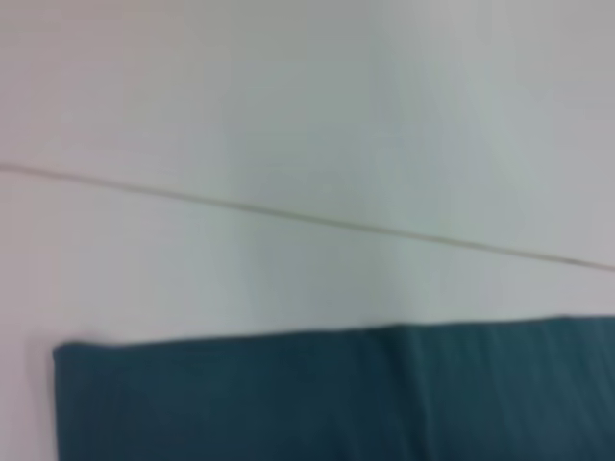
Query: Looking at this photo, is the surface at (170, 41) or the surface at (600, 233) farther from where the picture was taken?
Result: surface at (600, 233)
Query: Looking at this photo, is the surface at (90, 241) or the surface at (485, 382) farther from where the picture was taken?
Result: surface at (485, 382)
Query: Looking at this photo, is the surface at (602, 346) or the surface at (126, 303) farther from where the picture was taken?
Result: surface at (602, 346)
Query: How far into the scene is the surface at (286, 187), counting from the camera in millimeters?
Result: 375
